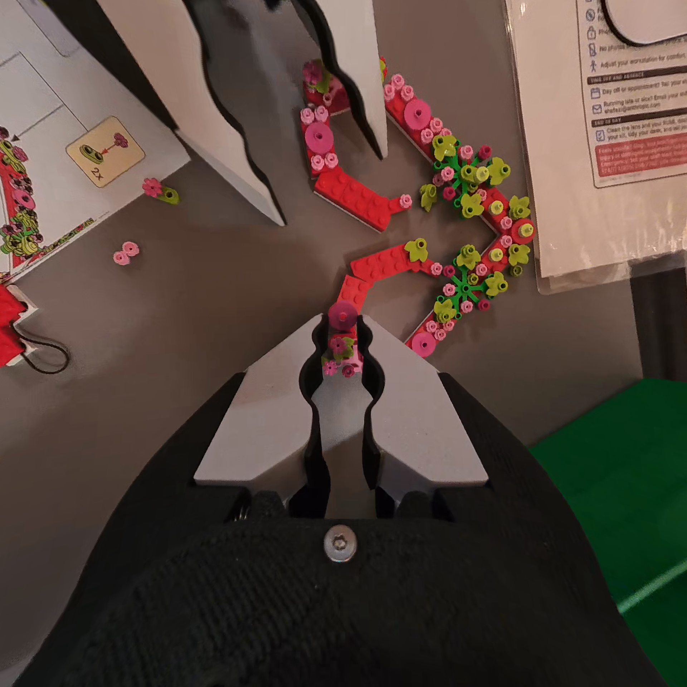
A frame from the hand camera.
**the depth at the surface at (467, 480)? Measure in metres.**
The camera is 0.064 m from the surface at (467, 480).

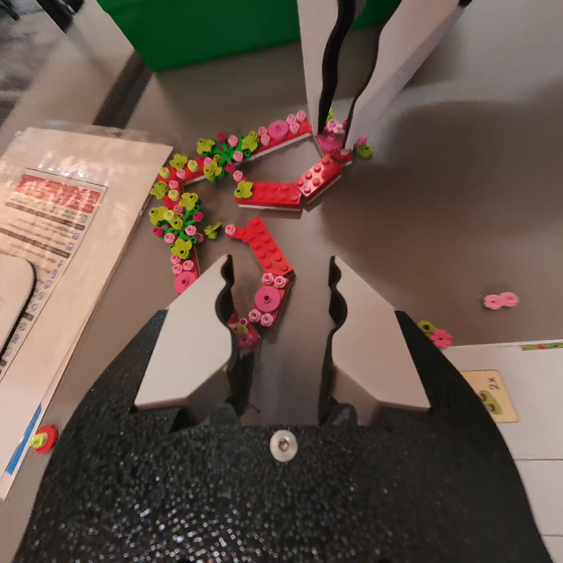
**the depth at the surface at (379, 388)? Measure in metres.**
The camera is 0.065 m from the surface at (379, 388).

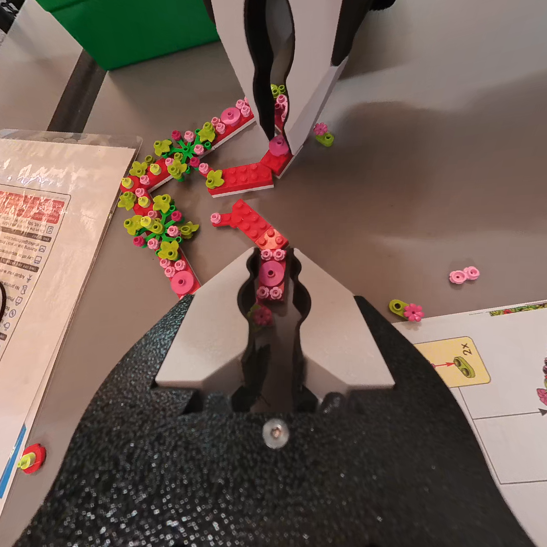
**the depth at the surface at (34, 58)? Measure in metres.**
The camera is 0.269 m from the surface at (34, 58).

